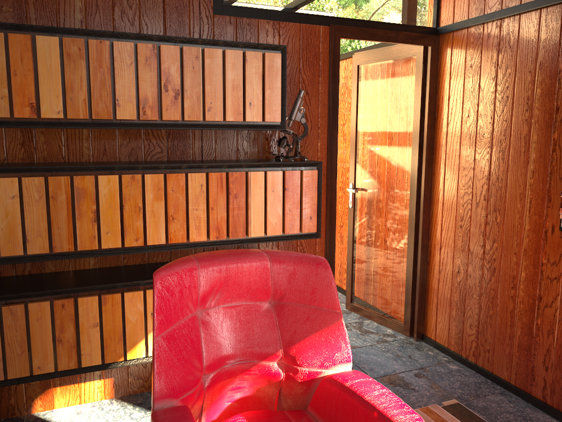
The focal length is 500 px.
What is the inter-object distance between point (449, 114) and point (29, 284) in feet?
7.90

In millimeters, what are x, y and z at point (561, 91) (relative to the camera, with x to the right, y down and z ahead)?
(1286, -547, 2287)

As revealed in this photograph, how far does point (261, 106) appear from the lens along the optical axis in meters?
2.30

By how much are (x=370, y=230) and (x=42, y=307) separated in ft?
7.38

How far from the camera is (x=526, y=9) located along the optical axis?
7.92 ft

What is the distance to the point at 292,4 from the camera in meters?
2.64

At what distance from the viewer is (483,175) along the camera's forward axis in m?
2.74

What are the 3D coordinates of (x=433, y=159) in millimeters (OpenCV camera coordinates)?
(948, -321, 3111)

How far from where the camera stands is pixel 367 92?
350 cm

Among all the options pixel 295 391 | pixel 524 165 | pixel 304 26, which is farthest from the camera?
pixel 304 26

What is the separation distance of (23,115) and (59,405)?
142 centimetres

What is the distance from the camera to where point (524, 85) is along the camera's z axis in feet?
8.11

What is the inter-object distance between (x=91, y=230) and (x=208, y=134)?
2.56 feet

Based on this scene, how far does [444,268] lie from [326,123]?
116 cm

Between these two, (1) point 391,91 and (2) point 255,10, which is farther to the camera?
(1) point 391,91

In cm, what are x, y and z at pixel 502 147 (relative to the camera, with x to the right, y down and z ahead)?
(116, -33, 261)

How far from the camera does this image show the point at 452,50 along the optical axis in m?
2.91

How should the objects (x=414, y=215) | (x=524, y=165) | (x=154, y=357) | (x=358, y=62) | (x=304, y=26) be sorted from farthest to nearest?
(x=358, y=62) → (x=414, y=215) → (x=304, y=26) → (x=524, y=165) → (x=154, y=357)

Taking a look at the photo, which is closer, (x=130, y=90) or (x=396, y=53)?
(x=130, y=90)

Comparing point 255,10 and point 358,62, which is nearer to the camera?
point 255,10

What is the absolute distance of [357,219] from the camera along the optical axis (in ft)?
12.1

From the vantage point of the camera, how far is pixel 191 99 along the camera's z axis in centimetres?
217

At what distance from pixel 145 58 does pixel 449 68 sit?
5.88 ft
